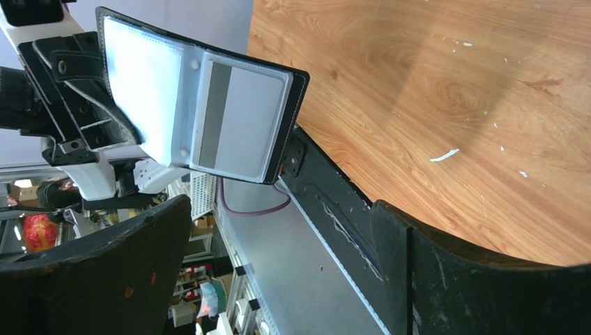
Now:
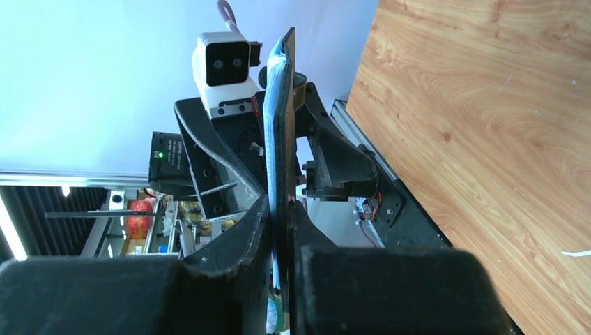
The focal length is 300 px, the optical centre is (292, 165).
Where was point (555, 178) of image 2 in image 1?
[421, 93]
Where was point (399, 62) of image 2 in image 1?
[286, 7]
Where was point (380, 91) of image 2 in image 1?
[273, 42]
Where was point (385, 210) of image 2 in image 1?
[290, 160]
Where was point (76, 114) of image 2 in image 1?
out of view
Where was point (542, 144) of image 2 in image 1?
[408, 64]
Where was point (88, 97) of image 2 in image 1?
out of view
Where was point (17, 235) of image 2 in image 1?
out of view
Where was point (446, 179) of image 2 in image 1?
[338, 116]
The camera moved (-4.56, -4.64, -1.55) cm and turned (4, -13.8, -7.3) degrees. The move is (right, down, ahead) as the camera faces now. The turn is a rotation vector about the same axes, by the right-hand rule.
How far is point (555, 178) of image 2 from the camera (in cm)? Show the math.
Match in image 1: (421, 93)
Lens distortion: small
Without the rotation = (421, 93) rotated by (-4, 13.8, 7.3) degrees = (524, 130)
Disparity in y = 130 - 178 = -48 px
Pixels from centre = 130 - 165 = -35 px
Depth = (focal length * move down - pixels from centre * move ahead) / disparity = (300 * (-4.64) - (-35) * (-1.55)) / (-48) = (-1392 - 54.25) / (-48) = -1446.25 / (-48) = 30.1 cm
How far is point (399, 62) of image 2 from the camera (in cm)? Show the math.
Match in image 1: (286, 7)
Lens distortion: small
Without the rotation = (286, 7) rotated by (-4, 13.8, 7.3) degrees = (377, 33)
Disparity in y = 33 - 62 = -29 px
Pixels from centre = 33 - 165 = -132 px
Depth = (focal length * move down - pixels from centre * move ahead) / disparity = (300 * (-4.64) - (-132) * (-1.55)) / (-29) = (-1392 - 204.6) / (-29) = -1596.6 / (-29) = 55.1 cm
